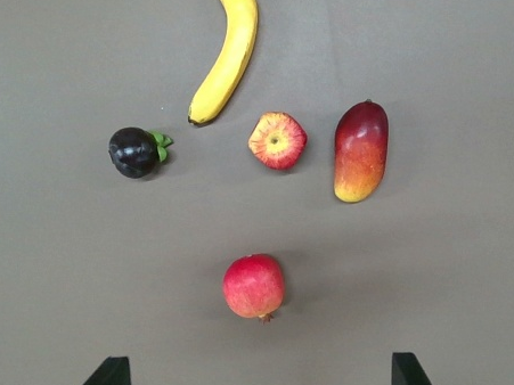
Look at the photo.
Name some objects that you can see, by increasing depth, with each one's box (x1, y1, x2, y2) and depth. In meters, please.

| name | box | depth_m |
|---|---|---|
| red mango | [334, 100, 389, 203] | 0.509 |
| red pomegranate | [223, 253, 285, 323] | 0.535 |

